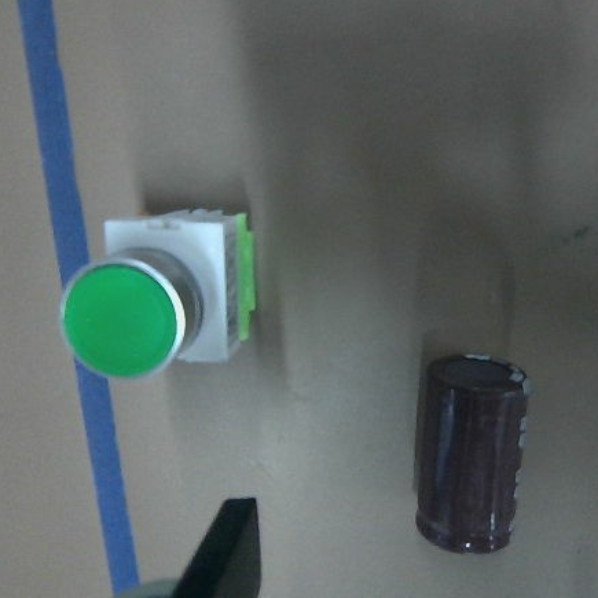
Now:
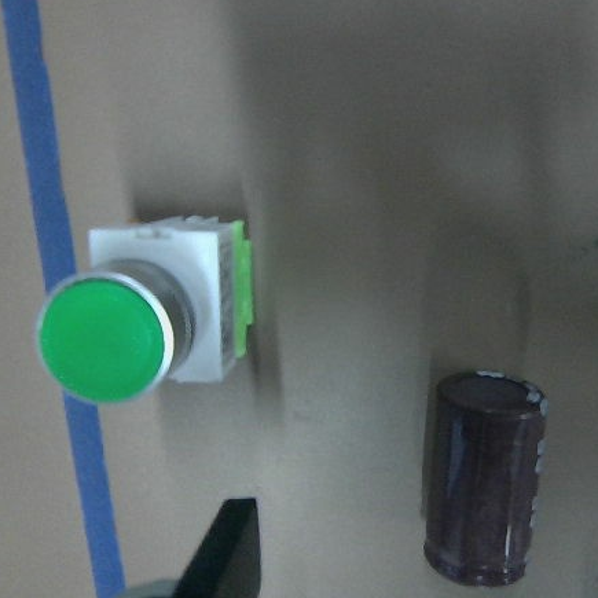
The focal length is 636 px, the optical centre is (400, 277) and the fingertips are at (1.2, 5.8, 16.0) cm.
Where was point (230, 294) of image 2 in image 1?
[234, 281]
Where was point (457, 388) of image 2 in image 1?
[445, 369]
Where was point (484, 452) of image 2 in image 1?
[471, 427]
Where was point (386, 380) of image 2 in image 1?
[381, 362]
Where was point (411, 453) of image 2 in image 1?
[404, 431]
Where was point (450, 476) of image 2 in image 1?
[439, 450]
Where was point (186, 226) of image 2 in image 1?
[193, 217]
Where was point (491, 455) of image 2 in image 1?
[477, 430]
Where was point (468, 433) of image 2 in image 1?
[456, 410]
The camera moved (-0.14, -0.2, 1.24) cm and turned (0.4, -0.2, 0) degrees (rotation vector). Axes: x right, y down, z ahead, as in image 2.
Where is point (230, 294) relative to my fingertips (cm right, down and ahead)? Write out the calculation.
Match in image 1: (234, 281)
Lens distortion: small
Corrected for the turn = (234, 281) rotated by (-0.4, 0.2, 0) degrees = (236, 285)
Disparity in y = 285 − 294 = -9 px, too small to triangulate
Estimated depth ≈ 15.6 cm
Right of the camera = (x − centre x) × depth ÷ focal length = (230 − 400) × 15.6 ÷ 636 = -4.2 cm
Down from the camera = (y − centre y) × depth ÷ focal length = (294 − 277) × 15.6 ÷ 636 = 0.4 cm
Offset = (right, down, depth) − fingertips = (-4.2, 0.4, 15.6) − (1.2, 5.8, 16.0) = (-5.4, -5.4, -0.4) cm
Would the fingertips close on that exact spot? no
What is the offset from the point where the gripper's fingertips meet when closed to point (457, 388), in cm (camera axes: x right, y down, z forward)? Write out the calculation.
Match in image 1: (445, 369)
Lens distortion: small
Corrected for the turn = (445, 369) rotated by (-0.4, 0.2, 0) degrees = (447, 374)
Disparity in y = 374 − 388 = -14 px
Pixels from centre = 374 − 277 = 97 px
Depth = (focal length × move down − pixels from centre × move ahead) ÷ disparity = (636 × (-0.2) − 97 × 1.24) ÷ (-14) = (-127.2 − 120.28) ÷ (-14) = -247.48 ÷ (-14) = 17.7 cm
Right of the camera = (x − centre x) × depth ÷ focal length = (457 − 400) × 17.7 ÷ 636 = 1.6 cm
Down from the camera = (y − centre y) × depth ÷ focal length = (388 − 277) × 17.7 ÷ 636 = 3.1 cm
Offset = (right, down, depth) − fingertips = (1.6, 3.1, 17.7) − (1.2, 5.8, 16.0) = (0.4, -2.7, 1.7) cm
Would the fingertips close on that exact spot? no
